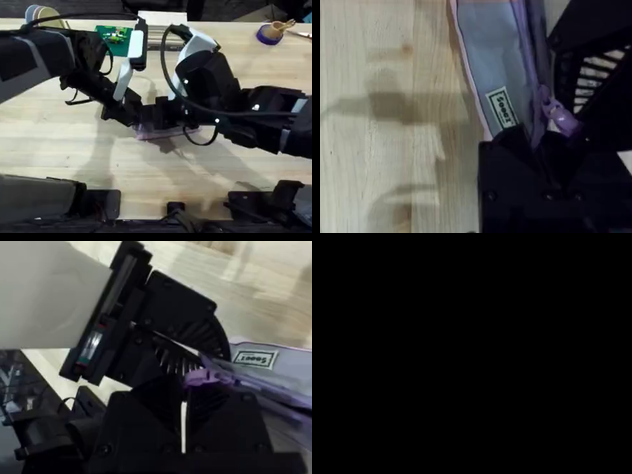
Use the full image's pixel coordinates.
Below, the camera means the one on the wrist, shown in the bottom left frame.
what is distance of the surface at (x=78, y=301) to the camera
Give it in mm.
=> 141 mm
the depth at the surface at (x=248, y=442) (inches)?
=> 4.4 in
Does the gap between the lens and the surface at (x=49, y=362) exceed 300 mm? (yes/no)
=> yes
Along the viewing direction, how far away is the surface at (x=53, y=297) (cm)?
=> 12.4 cm
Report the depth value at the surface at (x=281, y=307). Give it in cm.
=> 25.5 cm
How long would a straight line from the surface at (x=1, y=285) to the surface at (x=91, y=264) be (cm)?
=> 4.4 cm
